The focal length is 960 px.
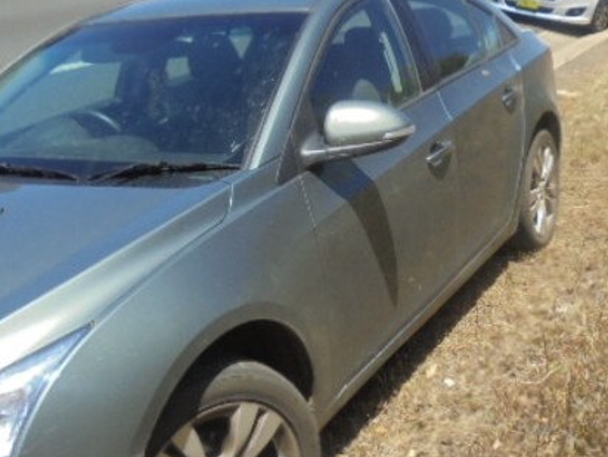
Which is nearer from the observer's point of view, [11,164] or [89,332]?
[89,332]

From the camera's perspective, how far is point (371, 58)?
347cm

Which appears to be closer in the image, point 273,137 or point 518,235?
point 273,137

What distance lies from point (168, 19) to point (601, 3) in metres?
12.4

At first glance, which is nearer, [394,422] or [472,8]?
[394,422]

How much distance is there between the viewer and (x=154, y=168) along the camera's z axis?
2822 mm

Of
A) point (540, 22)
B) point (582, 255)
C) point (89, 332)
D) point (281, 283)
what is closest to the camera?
point (89, 332)

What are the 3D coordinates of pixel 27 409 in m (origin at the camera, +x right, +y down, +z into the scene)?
(-0.56, 0.37, 1.99)

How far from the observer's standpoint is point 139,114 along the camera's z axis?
3.11 meters

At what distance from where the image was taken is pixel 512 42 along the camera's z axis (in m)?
4.81

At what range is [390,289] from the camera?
3270mm

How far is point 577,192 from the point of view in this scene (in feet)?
20.4

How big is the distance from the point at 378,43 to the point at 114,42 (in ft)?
3.19

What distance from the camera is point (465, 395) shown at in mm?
3711

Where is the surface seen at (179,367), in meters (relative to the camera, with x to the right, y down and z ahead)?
(-0.29, 0.32, 2.24)

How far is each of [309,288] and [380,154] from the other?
2.30ft

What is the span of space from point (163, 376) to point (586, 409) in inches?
59.9

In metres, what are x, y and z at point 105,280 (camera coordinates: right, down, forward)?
(-0.45, 0.12, 2.22)

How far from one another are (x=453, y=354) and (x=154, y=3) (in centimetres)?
189

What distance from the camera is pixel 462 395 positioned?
3712 mm

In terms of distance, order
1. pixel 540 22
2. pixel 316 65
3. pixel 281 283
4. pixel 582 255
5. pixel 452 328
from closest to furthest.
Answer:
pixel 281 283, pixel 316 65, pixel 452 328, pixel 582 255, pixel 540 22

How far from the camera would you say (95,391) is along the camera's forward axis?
2068mm

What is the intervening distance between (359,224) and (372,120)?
36cm
